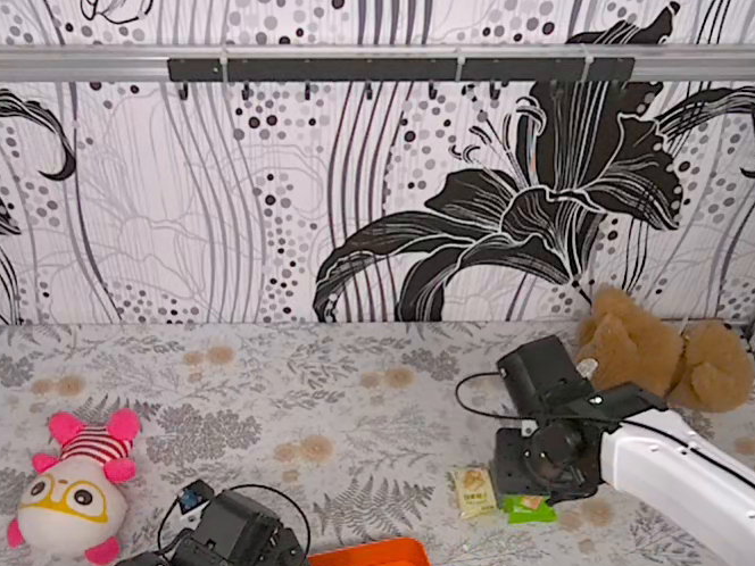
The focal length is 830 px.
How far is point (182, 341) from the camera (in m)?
1.232
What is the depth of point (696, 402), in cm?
106.1
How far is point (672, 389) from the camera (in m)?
1.096
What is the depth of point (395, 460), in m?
1.094
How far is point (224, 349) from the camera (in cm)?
122.2
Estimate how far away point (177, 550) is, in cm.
68.9
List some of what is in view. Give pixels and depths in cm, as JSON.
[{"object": "pink white plush toy", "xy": [69, 494], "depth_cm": 96.4}]
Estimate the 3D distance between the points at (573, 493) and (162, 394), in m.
0.590
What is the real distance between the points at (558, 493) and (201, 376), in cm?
55.3
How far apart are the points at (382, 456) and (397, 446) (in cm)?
2.7
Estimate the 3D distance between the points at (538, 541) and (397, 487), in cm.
18.5
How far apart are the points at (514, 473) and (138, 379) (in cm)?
57.8
